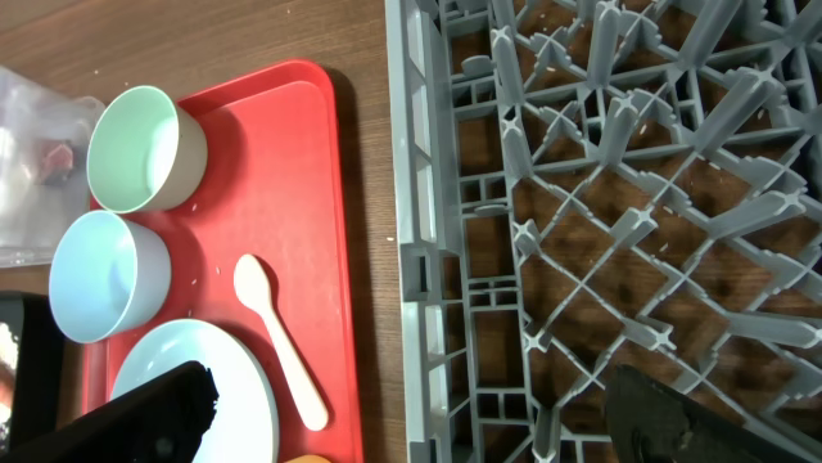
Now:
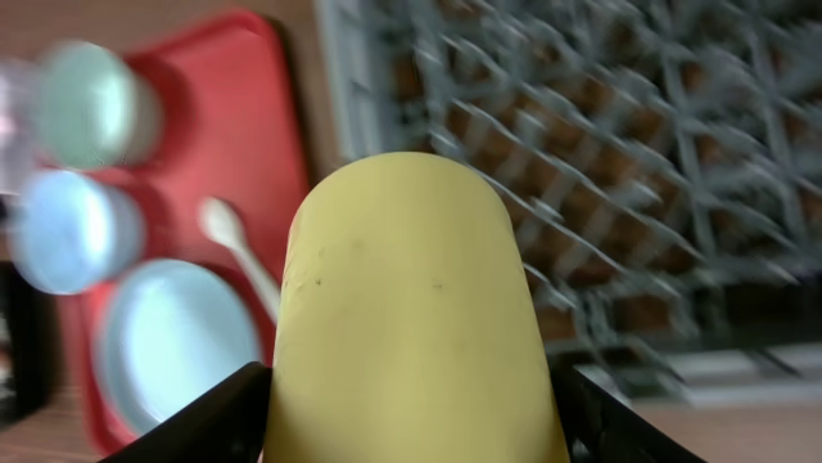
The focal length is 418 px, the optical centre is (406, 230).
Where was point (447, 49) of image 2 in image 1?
[529, 116]
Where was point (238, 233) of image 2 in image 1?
[267, 296]
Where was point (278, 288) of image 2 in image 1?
[302, 369]
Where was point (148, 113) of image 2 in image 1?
[193, 158]
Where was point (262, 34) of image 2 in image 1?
[323, 87]
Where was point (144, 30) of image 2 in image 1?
[205, 74]
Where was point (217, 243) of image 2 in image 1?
[245, 304]
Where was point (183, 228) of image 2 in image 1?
[211, 282]
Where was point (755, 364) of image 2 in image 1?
out of view
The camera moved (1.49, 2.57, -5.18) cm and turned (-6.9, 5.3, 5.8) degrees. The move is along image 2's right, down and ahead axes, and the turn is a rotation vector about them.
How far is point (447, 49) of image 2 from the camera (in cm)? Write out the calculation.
Same point in image 1: (529, 116)
Lens distortion: small
Without the rotation = (529, 116) rotated by (6.9, -5.3, -5.8) degrees = (477, 53)
Shift in x = 477 − 447 = 30 px
Pixels from centre = 477 − 406 = 71 px
Depth = (focal length × move right − pixels from centre × move ahead) / shift = (418 × 1.49 − 71 × (-5.18)) / 30 = (622.82 − (-367.78)) / 30 = 990.6 / 30 = 33.0 cm
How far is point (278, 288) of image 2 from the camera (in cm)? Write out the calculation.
Same point in image 1: (302, 369)
Lens distortion: small
Without the rotation = (302, 369) rotated by (6.9, -5.3, -5.8) degrees = (276, 329)
Shift in y = 329 − 288 = 41 px
Pixels from centre = 329 − 230 = 99 px
Depth = (focal length × move down − pixels from centre × move ahead) / shift = (418 × 2.57 − 99 × (-5.18)) / 41 = (1074.26 − (-512.82)) / 41 = 1587.08 / 41 = 38.7 cm
